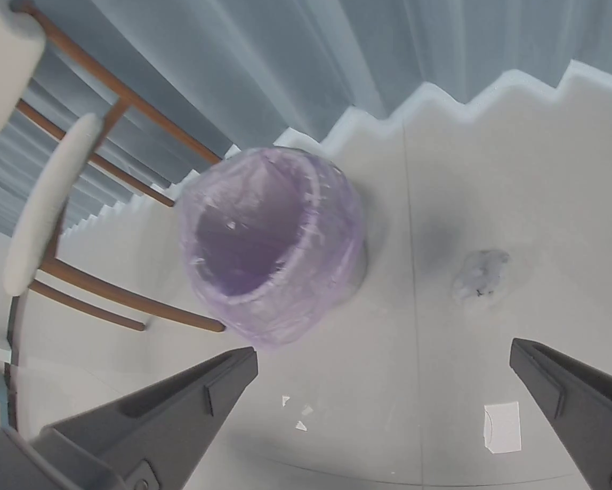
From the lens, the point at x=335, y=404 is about 0.459m away.
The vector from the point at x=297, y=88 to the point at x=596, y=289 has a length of 0.657m.
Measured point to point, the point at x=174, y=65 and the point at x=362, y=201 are 0.504m apart.
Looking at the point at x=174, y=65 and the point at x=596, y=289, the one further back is the point at x=174, y=65.
